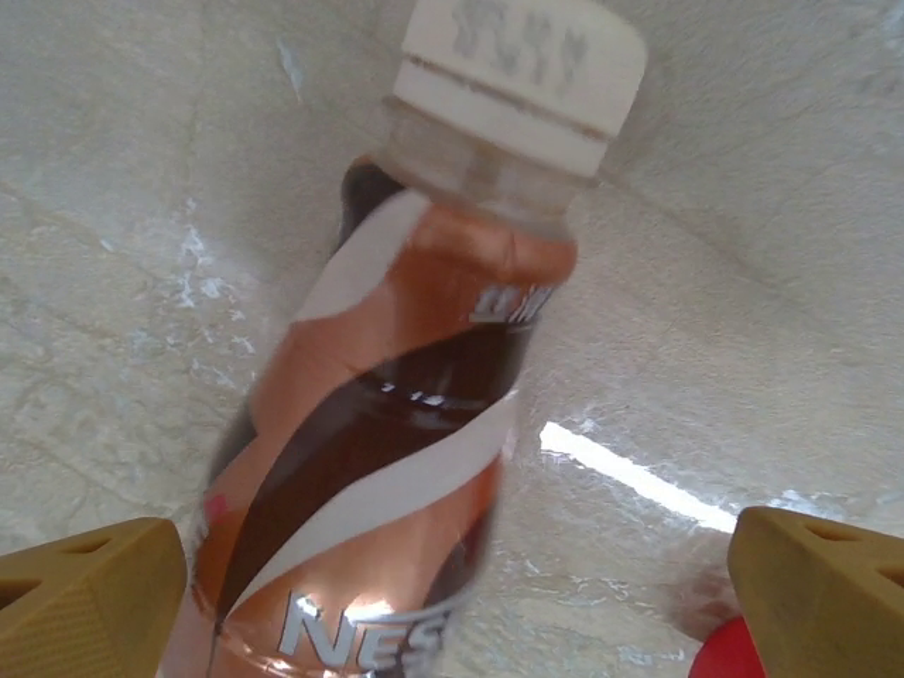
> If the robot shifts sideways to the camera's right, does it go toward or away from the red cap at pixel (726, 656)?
toward
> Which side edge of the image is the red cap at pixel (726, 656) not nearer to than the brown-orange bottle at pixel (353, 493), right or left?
left
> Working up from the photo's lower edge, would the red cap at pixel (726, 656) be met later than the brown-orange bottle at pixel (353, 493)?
no
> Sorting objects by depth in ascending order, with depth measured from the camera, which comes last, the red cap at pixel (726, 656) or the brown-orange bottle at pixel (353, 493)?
the red cap
